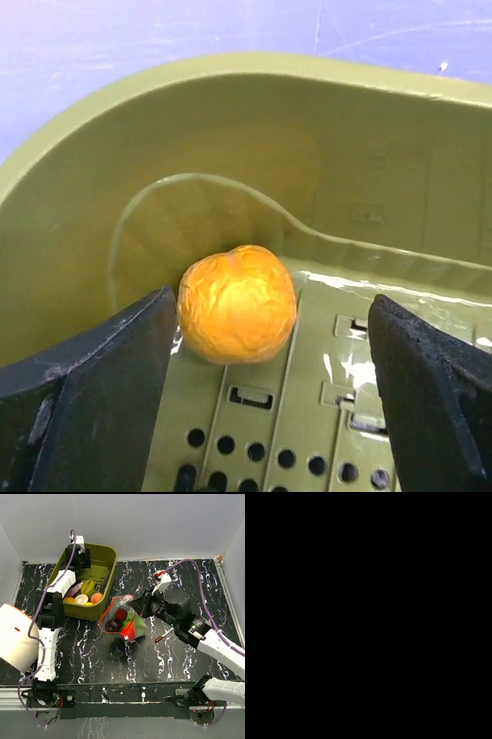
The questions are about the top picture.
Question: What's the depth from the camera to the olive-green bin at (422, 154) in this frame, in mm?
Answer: About 137 millimeters.

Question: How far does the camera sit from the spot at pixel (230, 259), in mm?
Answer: About 196 millimeters.

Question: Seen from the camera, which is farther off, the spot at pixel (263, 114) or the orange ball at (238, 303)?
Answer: The orange ball at (238, 303).

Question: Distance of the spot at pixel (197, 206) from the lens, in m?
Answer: About 0.179 meters.

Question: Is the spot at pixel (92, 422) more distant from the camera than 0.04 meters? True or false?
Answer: True.

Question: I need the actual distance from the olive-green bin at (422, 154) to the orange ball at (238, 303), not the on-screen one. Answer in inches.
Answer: About 3.7 inches.

